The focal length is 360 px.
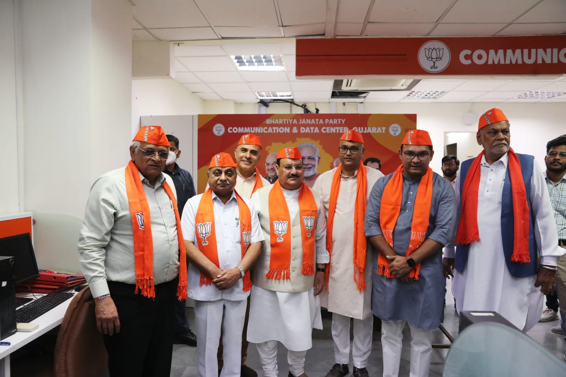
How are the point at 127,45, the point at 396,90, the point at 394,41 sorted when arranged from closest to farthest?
1. the point at 127,45
2. the point at 394,41
3. the point at 396,90

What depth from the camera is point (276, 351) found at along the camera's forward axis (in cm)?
250

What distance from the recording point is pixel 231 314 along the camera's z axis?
229 cm

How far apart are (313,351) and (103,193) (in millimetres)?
2270

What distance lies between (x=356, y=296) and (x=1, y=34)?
325 centimetres

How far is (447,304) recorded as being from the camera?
14.8 ft

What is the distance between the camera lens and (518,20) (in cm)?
364

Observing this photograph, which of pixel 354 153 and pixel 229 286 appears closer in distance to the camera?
pixel 229 286

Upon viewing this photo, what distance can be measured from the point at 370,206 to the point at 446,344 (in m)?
1.61

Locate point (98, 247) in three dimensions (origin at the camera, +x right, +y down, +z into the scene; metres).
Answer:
(-0.94, 0.30, 1.82)

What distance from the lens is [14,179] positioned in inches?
107

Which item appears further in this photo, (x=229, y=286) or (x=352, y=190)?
(x=352, y=190)

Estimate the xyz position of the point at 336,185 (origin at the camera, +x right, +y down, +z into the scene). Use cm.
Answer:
(41, -2, 270)

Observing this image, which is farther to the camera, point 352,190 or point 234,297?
point 352,190

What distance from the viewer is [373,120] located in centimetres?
401

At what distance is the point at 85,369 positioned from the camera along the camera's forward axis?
6.74ft

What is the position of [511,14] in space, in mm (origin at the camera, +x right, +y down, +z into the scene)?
(2255, -1720, 3514)

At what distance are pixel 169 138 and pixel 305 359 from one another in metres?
2.33

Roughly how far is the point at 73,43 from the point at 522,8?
4008 mm

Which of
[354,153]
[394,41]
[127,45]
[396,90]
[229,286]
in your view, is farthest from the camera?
[396,90]

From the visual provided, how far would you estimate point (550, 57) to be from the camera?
3.95 m

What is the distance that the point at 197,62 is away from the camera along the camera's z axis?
5496 millimetres

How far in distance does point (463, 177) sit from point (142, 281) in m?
2.20
